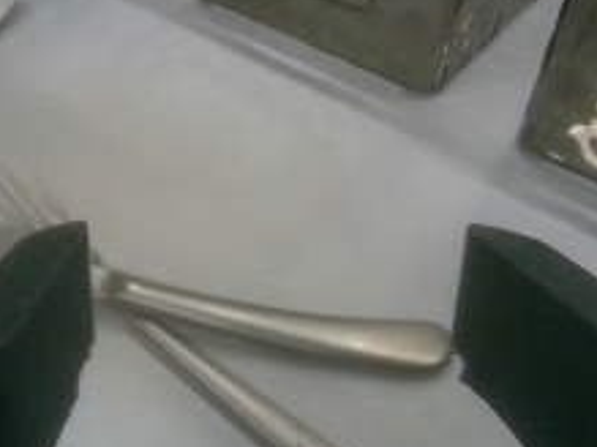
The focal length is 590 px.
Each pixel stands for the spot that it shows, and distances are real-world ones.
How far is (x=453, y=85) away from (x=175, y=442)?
19.4 cm

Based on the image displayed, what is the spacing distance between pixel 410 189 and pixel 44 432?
0.614 feet

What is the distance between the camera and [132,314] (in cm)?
19.9

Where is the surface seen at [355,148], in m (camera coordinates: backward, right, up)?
(-0.254, 0.023, 0.031)

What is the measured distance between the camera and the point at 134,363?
0.193 m

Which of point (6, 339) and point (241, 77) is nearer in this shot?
point (6, 339)

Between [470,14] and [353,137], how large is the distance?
0.069 m

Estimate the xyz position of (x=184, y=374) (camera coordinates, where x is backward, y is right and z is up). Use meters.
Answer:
(-0.191, -0.038, -0.049)

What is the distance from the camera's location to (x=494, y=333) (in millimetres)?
95

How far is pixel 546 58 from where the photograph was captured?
220mm

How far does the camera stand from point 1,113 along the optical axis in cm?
27.1

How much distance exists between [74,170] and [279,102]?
9.7cm

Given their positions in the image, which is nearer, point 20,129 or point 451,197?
point 451,197

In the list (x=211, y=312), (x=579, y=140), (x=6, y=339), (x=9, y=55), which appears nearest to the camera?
(x=6, y=339)

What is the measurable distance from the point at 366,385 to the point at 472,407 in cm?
3.1

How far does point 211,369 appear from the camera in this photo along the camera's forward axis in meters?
0.190

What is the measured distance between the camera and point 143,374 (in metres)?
0.191

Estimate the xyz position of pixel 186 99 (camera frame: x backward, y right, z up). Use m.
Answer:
(-0.275, -0.053, 0.059)

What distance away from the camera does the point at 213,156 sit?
9.91 inches

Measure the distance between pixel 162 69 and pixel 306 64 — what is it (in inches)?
2.81

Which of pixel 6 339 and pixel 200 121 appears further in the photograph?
pixel 200 121

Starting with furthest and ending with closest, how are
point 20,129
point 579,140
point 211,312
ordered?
1. point 20,129
2. point 579,140
3. point 211,312

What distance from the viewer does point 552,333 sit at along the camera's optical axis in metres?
0.082
